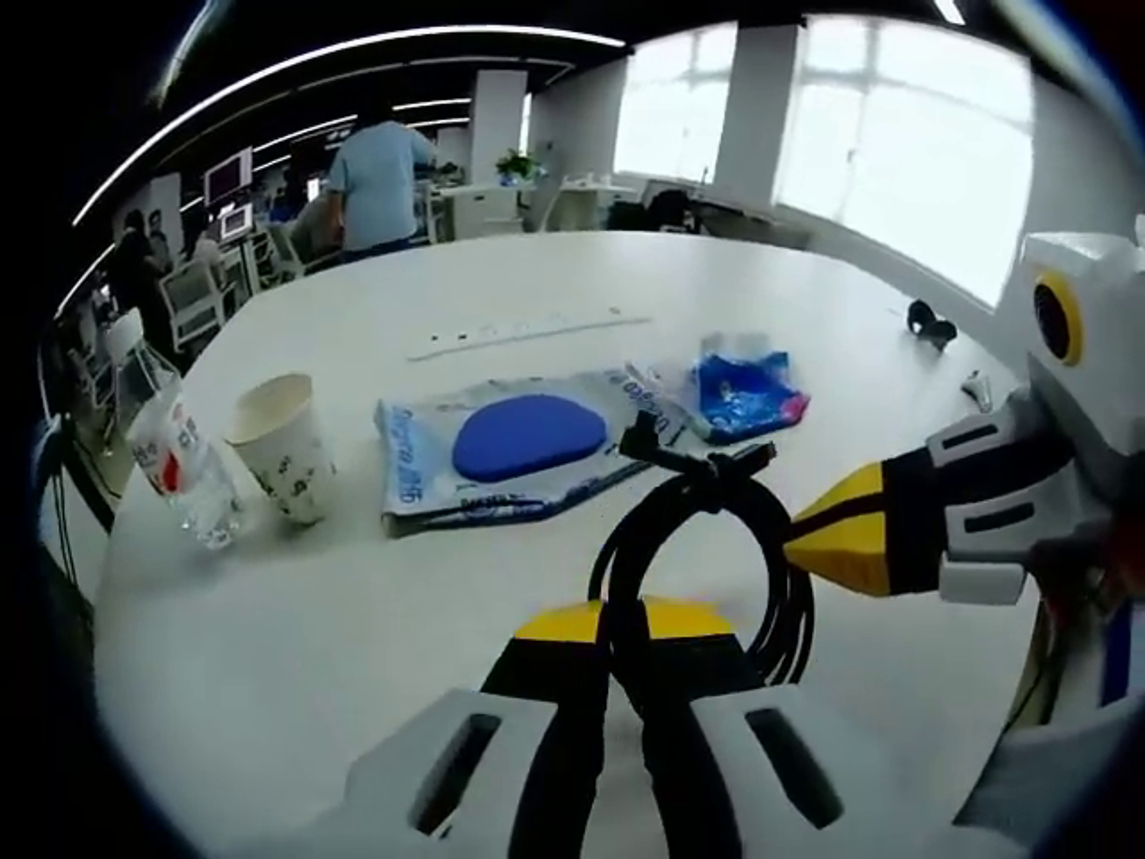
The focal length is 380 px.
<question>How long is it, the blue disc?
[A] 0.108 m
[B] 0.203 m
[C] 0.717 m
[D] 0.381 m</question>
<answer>[A] 0.108 m</answer>
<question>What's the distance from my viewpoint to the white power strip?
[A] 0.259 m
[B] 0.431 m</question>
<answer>[B] 0.431 m</answer>
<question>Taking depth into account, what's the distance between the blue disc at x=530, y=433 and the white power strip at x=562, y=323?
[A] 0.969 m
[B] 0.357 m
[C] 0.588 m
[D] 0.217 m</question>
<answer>[D] 0.217 m</answer>
